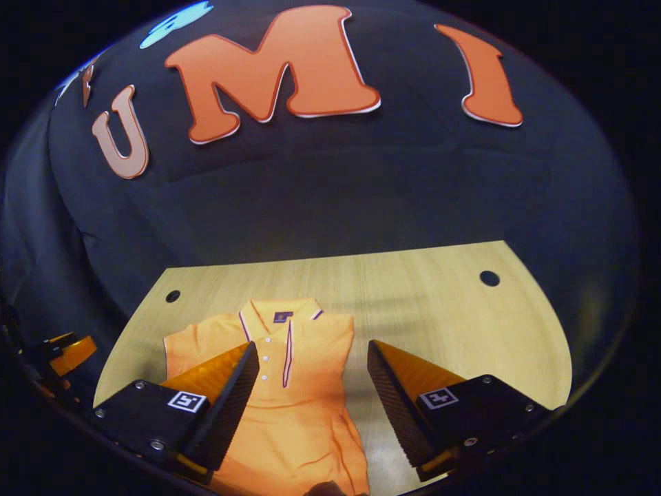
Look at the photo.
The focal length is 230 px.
[INFO] distance from camera to pixel (195, 273): 56.7 cm.
[INFO] the orange polo shirt at (292, 386) camera depth: 26.8 cm.
[INFO] nearer the camera, pixel (438, 253) or pixel (172, 159): Pixel (172, 159).
